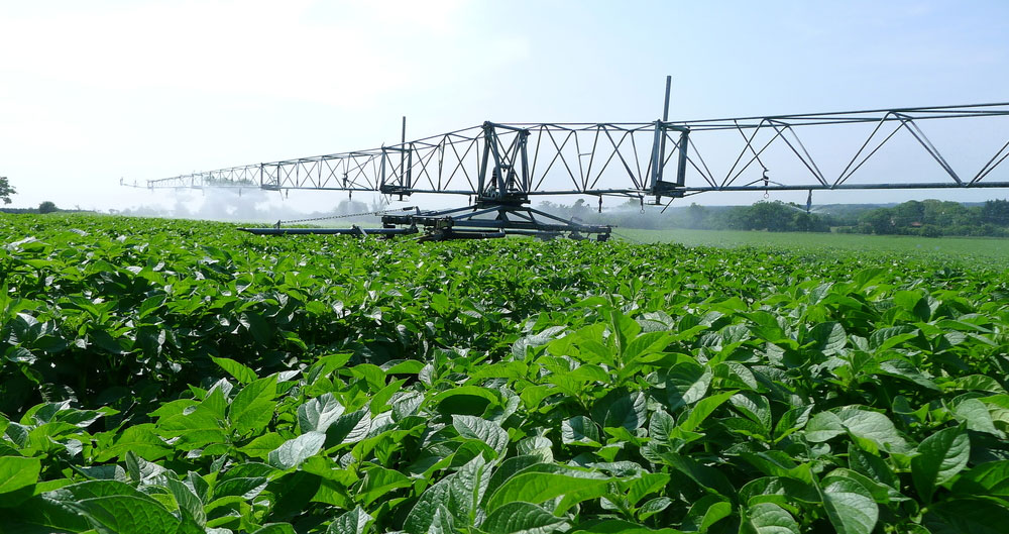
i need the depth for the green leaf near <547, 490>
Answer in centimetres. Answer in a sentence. That's 41.7 centimetres.
